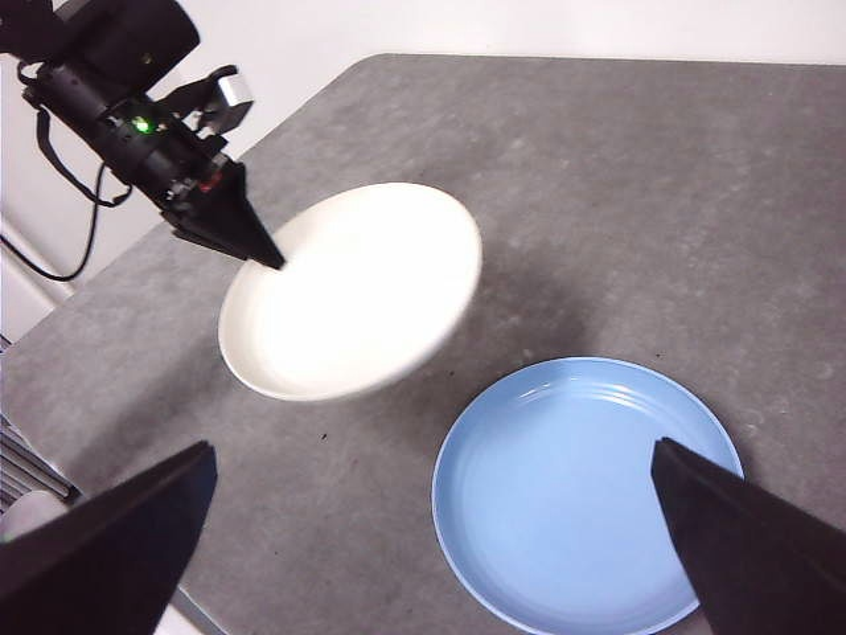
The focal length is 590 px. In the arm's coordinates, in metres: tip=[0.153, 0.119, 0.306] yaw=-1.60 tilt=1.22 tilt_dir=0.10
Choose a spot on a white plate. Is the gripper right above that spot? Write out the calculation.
White plate: pixel (350, 293)
Where the gripper would land: below the image
Offset right in the image: about -0.115 m
Offset up in the image: about 0.257 m
Image right, in the arm's axes = (cos(yaw), sin(yaw)) = (cos(-1.60), sin(-1.60)) = (-0.029, -1.000)
Image up, in the arm's axes = (-sin(yaw), cos(yaw)) = (1.000, -0.029)
Move = offset right * image right + offset up * image up = -0.115 * (-0.029, -1.000) + 0.257 * (1.000, -0.029) = (0.260, 0.108) m
Goal = tip + move = (0.153, 0.119) + (0.260, 0.108) = (0.413, 0.227) m
Distance to move = sqrt(0.260^2 + 0.108^2) = 0.282 m
Lined up (within 0.02 m)? 0.282 >= 0.02, so no
